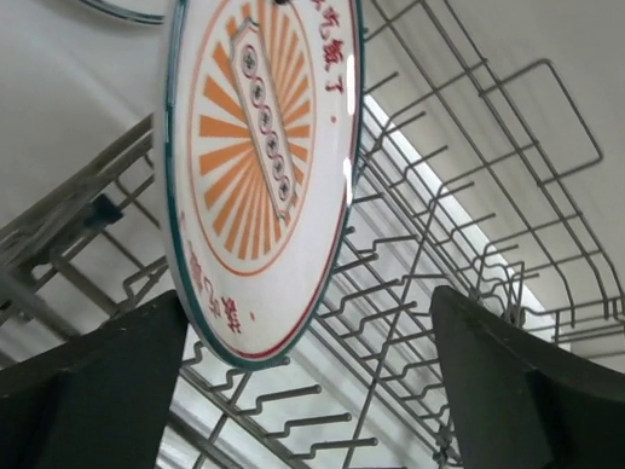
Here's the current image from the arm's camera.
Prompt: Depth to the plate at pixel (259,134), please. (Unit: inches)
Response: 7.7 in or so.

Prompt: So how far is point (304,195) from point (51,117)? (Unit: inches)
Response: It comes to 7.6 in.

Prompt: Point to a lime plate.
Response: I can't find the lime plate in this picture.

